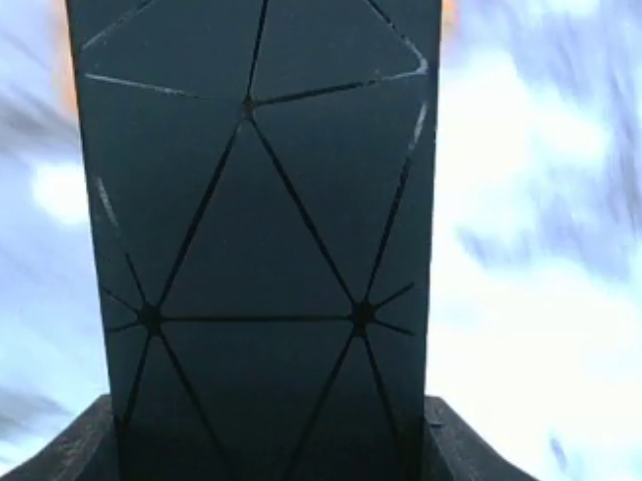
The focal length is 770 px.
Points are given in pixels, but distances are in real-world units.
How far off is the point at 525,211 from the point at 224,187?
21.5 cm

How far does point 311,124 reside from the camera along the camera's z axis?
0.12m

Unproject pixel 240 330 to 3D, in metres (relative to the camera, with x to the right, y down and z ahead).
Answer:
(-0.013, 0.015, 0.126)

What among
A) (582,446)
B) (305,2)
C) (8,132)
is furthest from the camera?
(582,446)

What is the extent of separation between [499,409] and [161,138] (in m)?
0.23

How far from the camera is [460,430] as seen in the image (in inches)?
4.76

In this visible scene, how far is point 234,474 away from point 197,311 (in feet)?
0.10

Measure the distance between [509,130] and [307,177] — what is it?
0.21 metres

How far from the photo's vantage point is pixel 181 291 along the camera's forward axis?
0.12 metres

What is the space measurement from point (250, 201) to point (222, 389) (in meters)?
0.03

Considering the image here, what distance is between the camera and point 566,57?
1.024 ft

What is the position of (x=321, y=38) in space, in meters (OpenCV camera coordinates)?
(0.000, -0.030, 0.117)

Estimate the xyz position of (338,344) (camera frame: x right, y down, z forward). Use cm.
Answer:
(0.3, 1.7, 12.7)

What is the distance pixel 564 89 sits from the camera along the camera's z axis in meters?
0.31

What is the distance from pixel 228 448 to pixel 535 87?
0.23m

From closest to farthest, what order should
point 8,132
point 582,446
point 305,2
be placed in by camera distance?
1. point 305,2
2. point 8,132
3. point 582,446

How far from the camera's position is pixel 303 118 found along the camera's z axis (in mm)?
119

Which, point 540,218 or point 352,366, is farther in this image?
point 540,218

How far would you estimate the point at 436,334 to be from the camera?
312 millimetres

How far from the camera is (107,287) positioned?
0.411 ft

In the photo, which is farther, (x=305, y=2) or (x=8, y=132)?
(x=8, y=132)

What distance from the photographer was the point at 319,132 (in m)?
0.12

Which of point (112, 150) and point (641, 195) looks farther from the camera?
point (641, 195)
